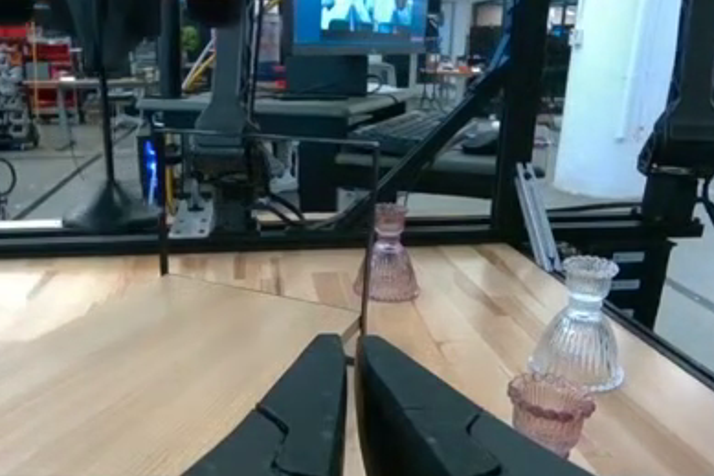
**In a right-to-left scan of the image, is the wooden board seen at (109, 399) met before or after the midpoint?**
after

**Moving the wooden board seen at (109, 399) away from the photo's centre by pushing: which side is the pusher on, left or right?**
right

